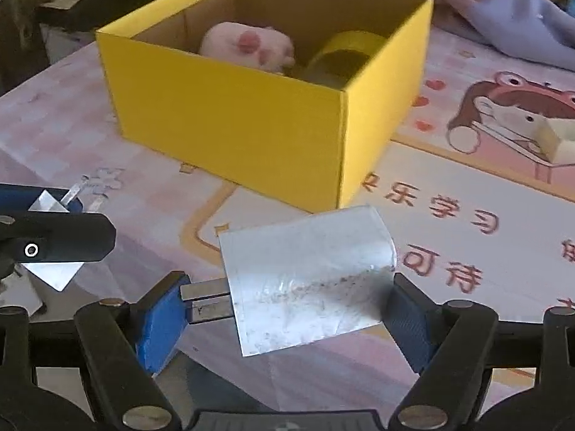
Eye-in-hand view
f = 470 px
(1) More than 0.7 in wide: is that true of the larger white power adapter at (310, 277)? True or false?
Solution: True.
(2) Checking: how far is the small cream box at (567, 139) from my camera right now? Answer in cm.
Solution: 39.7 cm.
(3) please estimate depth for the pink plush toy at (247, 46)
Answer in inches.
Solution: 17.7 in.
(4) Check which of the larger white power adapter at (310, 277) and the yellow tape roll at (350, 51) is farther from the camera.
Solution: The yellow tape roll.
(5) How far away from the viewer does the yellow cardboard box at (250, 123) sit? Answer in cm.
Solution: 34.4 cm.
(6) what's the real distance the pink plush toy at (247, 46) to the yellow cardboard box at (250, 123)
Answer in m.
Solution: 0.137 m.
